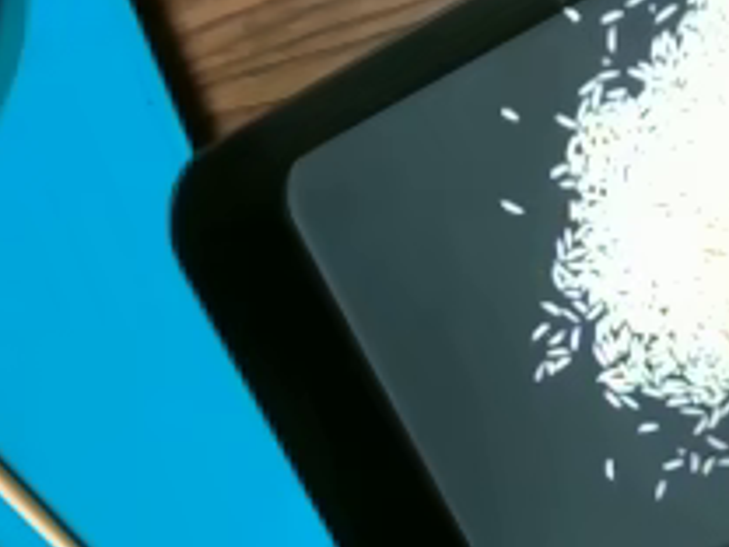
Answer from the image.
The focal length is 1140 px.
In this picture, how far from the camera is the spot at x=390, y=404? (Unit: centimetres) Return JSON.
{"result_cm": 33.5}
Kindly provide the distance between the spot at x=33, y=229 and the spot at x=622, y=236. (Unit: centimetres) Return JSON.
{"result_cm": 18.9}
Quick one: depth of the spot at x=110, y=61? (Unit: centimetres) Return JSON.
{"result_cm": 34.8}
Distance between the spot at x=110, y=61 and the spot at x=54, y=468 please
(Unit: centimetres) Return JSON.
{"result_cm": 14.0}
